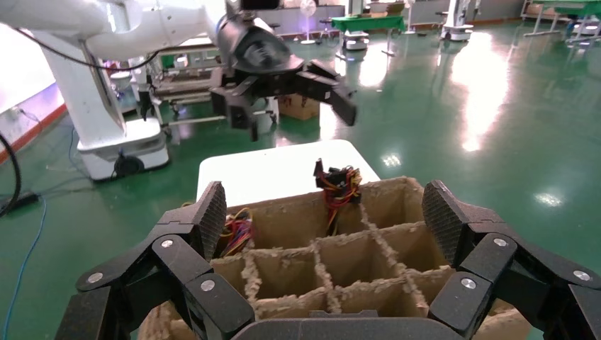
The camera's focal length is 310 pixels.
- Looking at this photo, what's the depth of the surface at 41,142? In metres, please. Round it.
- About 3.1 metres.
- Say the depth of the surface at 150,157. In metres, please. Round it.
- About 2.4 metres.
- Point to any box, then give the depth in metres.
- 341,251, 0.5 metres
